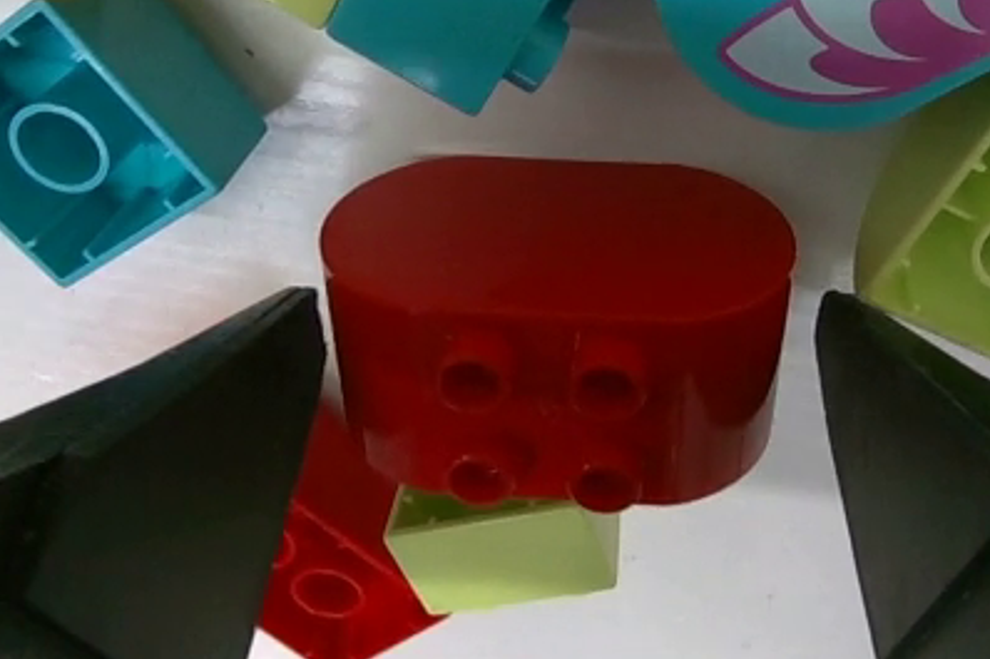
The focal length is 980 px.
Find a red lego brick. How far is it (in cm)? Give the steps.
Location: (558, 331)
Opposite edges: (335, 326), (780, 344)
Apparent size = √((780 - 335)² + (344 - 326)²) = 445 px
Physical size ≈ 5.7 cm
Depth = focal length · physical size / apparent size = 980 · 5.7 / 445 = 12.6 cm
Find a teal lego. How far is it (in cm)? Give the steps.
Location: (88, 123)
Opposite edges: (0, 28), (169, 223)
Apparent size = √((169 - 0)² + (223 - 28)²) = 258 px
Physical size ≈ 3.1 cm
Depth = focal length · physical size / apparent size = 980 · 3.1 / 258 = 11.8 cm
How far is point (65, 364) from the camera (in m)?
0.174
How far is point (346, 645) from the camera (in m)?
0.174
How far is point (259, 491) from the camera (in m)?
0.122
